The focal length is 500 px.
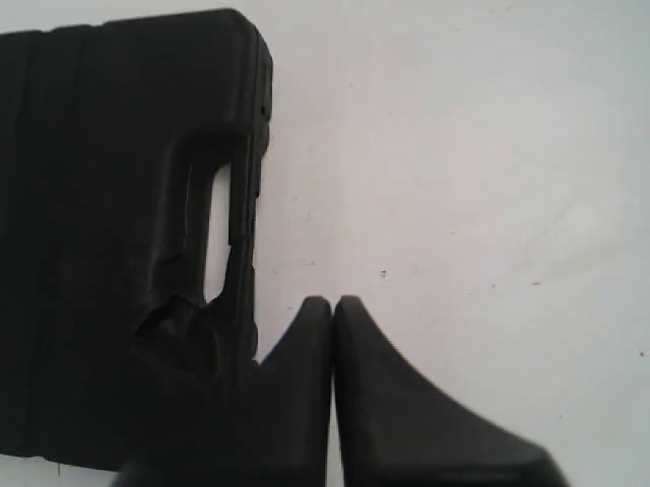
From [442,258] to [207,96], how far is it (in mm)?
173

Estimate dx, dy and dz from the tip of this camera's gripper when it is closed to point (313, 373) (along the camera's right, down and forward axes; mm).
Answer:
(-3, -9, -39)

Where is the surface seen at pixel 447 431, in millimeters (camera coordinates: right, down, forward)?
(15, 26, 61)

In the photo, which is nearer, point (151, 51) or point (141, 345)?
point (141, 345)

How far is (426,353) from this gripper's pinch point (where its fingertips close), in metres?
0.192

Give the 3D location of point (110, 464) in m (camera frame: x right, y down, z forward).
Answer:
(-0.116, 0.131, 0.274)

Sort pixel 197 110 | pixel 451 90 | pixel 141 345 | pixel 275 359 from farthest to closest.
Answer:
1. pixel 451 90
2. pixel 197 110
3. pixel 141 345
4. pixel 275 359

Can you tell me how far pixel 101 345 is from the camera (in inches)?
11.08

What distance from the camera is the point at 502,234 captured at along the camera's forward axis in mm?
303

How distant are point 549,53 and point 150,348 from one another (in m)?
0.301

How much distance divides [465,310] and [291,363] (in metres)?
0.234

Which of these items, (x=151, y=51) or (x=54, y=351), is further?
(x=151, y=51)

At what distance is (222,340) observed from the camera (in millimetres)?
273

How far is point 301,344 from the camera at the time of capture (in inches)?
3.58

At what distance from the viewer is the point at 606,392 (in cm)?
27.4

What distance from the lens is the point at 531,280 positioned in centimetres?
29.4

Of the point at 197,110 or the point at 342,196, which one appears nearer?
the point at 197,110

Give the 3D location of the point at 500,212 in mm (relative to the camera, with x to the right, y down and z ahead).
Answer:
(107, -6, 306)

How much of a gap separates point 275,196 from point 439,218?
109 mm

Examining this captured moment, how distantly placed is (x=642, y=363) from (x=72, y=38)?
39.7 cm

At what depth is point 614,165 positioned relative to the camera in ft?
0.976

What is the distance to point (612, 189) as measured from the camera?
29.5 cm

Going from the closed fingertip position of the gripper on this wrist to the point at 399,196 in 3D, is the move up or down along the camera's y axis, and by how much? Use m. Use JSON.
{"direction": "up", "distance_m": 0.051}

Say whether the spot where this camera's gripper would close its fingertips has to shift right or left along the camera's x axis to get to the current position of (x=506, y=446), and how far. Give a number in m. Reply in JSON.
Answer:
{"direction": "right", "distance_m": 0.019}

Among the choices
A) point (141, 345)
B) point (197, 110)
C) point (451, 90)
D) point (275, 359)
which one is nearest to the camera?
point (275, 359)

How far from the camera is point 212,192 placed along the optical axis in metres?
0.347

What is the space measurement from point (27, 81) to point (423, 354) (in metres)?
0.307
